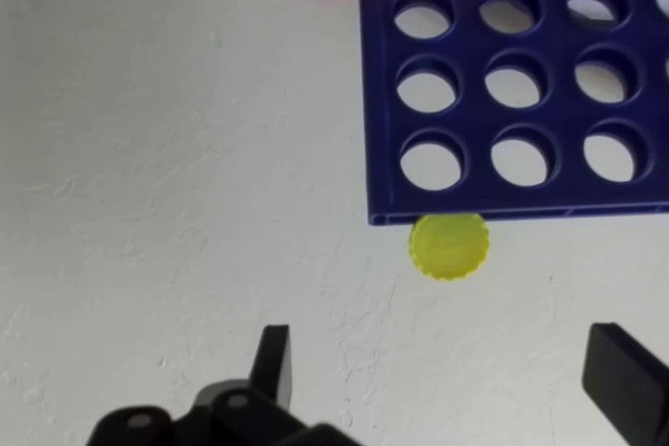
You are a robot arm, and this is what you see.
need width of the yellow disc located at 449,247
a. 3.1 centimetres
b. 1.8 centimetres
a. 3.1 centimetres
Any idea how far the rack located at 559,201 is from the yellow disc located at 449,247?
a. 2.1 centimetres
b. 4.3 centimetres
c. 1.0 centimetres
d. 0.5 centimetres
b. 4.3 centimetres
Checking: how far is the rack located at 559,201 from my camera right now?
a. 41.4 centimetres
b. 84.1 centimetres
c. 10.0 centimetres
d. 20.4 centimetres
d. 20.4 centimetres
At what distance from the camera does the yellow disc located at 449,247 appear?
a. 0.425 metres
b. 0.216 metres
b. 0.216 metres
